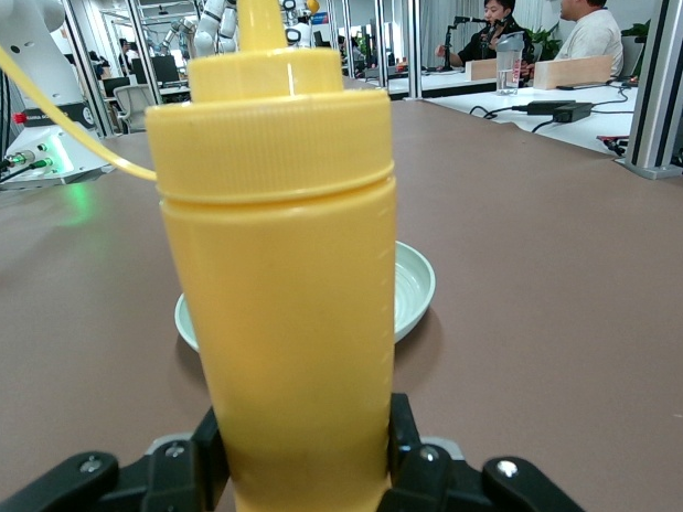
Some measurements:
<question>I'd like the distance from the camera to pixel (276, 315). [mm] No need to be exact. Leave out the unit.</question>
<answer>84</answer>
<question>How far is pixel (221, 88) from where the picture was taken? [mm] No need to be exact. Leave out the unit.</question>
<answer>75</answer>
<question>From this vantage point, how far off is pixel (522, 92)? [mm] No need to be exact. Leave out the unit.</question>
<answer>1534</answer>
